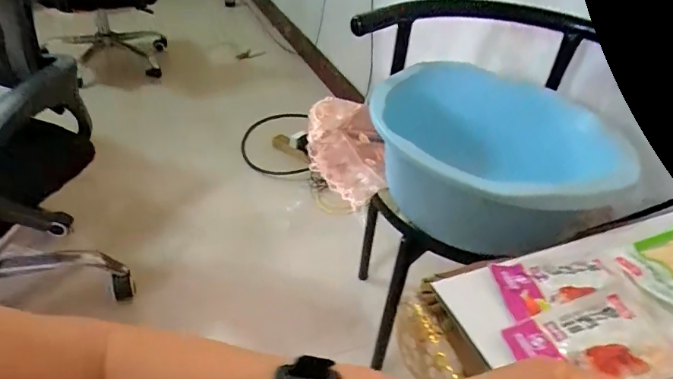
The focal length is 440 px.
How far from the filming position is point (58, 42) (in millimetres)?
1788

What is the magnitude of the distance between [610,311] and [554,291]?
46mm

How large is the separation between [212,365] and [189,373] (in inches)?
0.51

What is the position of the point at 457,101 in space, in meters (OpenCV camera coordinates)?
(0.211, -0.153, 0.762)

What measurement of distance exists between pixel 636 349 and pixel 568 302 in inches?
2.40

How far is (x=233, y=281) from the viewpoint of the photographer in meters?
1.089

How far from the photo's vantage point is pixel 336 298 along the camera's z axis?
1089mm

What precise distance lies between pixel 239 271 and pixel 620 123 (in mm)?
880

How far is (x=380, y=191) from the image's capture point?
726mm

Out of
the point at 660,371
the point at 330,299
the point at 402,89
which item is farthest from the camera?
the point at 330,299

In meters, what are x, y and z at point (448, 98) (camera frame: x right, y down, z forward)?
(0.193, -0.156, 0.754)

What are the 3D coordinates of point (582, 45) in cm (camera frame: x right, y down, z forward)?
(46.8, -27.3, 83.2)

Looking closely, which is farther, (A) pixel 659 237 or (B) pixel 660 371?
(A) pixel 659 237

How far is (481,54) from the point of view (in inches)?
41.64

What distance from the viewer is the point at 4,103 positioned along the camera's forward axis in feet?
2.647

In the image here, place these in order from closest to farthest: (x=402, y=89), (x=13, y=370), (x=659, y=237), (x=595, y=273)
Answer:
(x=13, y=370) → (x=595, y=273) → (x=659, y=237) → (x=402, y=89)

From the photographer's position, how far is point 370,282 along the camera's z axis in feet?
3.483

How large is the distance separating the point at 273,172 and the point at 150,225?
44.2 centimetres

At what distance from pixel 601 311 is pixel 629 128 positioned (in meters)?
0.586

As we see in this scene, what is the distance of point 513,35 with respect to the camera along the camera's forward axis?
1036 millimetres

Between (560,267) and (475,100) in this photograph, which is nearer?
(560,267)

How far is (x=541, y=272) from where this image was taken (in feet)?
1.393
